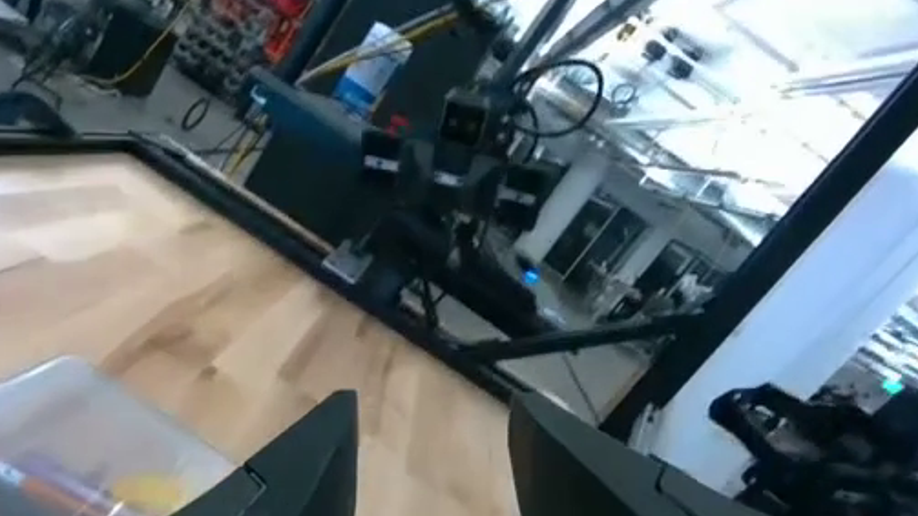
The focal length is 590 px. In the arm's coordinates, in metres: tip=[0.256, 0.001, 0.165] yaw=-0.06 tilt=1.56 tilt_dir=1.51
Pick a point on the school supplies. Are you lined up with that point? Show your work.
School supplies: pixel (50, 496)
Going straight down, the gripper lands: below the picture
Error right in the picture: about -0.074 m
Error up in the picture: about 0.128 m
Picture right, in the arm's axes = (cos(yaw), sin(yaw)) = (cos(-0.06), sin(-0.06)) = (0.998, -0.060)
Picture up, in the arm's axes = (-sin(yaw), cos(yaw)) = (0.060, 0.998)
Move = error right * picture right + error up * picture up = -0.074 * (0.998, -0.060) + 0.128 * (0.060, 0.998) = (-0.066, 0.132) m
New position = tip + move = (0.256, 0.001) + (-0.066, 0.132) = (0.190, 0.133) m
Length of the move = sqrt((-0.066)^2 + 0.132^2) = 0.148 m
Lined up (within 0.02 m)? 0.148 >= 0.02, so no
